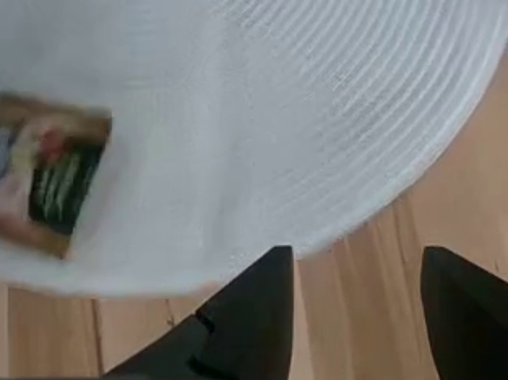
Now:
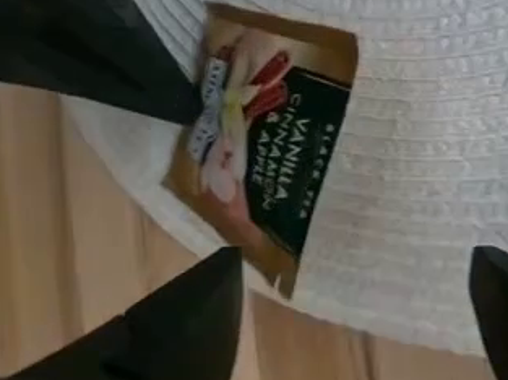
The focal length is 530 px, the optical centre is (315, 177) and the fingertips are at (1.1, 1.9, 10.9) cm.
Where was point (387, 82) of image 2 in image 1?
[123, 140]
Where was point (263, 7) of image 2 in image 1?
[39, 99]
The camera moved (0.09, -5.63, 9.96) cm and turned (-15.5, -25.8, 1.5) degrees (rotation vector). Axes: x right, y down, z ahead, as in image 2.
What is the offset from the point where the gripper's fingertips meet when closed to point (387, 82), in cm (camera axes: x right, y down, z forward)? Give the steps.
In image 1: (123, 140)
Lens distortion: small
Without the rotation = (123, 140) rotated by (15.5, 25.8, -1.5) degrees = (365, -4)
Parallax in y = -4 - 82 = -86 px
Pixels from centre = -4 - 177 = -181 px
Depth = (focal length * move down - pixels from centre * move ahead) / parallax = (530 * (-5.63) - (-181) * 9.96) / (-86) = (-2983.9 - (-1802.76)) / (-86) = -1181.14 / (-86) = 13.7 cm
Right of the camera = (x - centre x) * depth / focal length = (387 - 315) * 13.7 / 530 = 1.9 cm
Down from the camera = (y - centre y) * depth / focal length = (82 - 177) * 13.7 / 530 = -2.5 cm
Offset = (right, down, depth) - fingertips = (1.9, -2.5, 13.7) - (1.1, 1.9, 10.9) = (0.8, -4.4, 2.8) cm
Between the fingers? no
